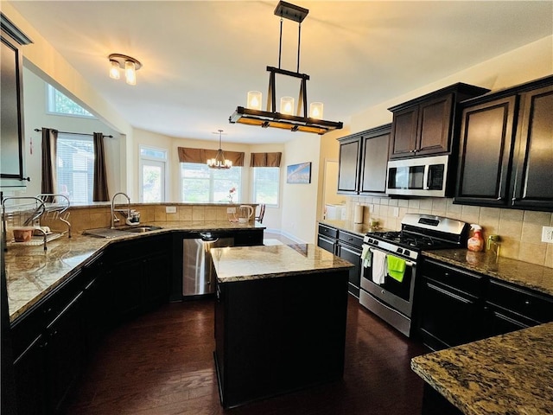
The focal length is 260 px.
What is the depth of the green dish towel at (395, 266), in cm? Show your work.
Edges: (396, 256), (396, 280)
True span ≈ 25.1 cm
Span in pixels = 280 − 256 = 24 px
Depth = focal length × true span / span in pixels = 260 × 25.1 / 24 = 271.9 cm
